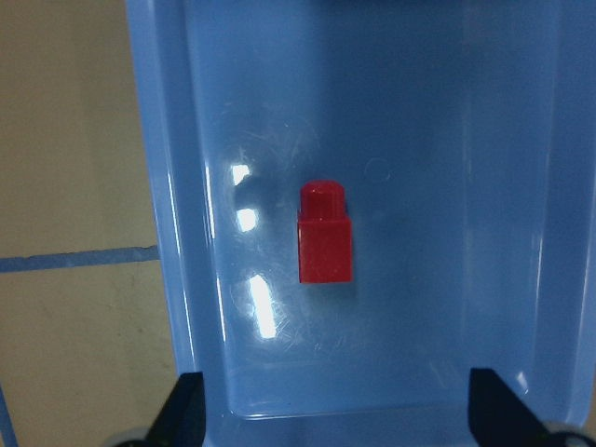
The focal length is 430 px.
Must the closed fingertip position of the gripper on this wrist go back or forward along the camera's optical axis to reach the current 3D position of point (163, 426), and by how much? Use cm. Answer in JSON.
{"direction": "back", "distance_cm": 4.8}

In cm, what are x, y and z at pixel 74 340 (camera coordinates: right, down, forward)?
(-15.3, 7.8, 29.2)

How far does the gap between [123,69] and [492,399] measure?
0.813ft

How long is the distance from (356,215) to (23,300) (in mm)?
226

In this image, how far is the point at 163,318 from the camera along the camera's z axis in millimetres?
289

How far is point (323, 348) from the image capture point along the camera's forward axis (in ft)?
0.971

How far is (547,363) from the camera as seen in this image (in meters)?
0.294

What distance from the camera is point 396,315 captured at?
11.48 inches

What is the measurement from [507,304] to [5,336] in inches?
13.41

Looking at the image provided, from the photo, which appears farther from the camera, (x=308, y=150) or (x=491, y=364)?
(x=491, y=364)

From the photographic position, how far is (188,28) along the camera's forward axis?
246 millimetres

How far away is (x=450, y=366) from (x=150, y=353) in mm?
208

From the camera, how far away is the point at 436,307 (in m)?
0.291

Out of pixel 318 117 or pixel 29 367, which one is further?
pixel 29 367

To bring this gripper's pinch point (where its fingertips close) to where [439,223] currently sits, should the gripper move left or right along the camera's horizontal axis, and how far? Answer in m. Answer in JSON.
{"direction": "right", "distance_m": 0.077}

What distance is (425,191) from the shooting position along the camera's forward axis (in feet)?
0.894

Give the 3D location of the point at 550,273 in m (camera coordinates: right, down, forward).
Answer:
(0.163, 0.031, 0.281)

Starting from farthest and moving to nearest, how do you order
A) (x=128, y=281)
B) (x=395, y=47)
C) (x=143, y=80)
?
(x=128, y=281)
(x=395, y=47)
(x=143, y=80)

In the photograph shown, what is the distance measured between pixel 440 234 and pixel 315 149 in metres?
0.098

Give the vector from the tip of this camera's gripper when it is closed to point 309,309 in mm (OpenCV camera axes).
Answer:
(-6, -1, 129)

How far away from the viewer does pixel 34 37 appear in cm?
24.7

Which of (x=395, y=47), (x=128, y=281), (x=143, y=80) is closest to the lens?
(x=143, y=80)

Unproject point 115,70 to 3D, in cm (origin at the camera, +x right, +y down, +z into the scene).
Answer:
(-10.8, -9.0, 25.2)

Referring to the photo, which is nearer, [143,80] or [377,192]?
[143,80]

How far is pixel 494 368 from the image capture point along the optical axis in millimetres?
303

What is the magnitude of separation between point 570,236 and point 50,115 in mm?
324

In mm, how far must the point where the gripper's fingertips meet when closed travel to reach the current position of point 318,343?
137
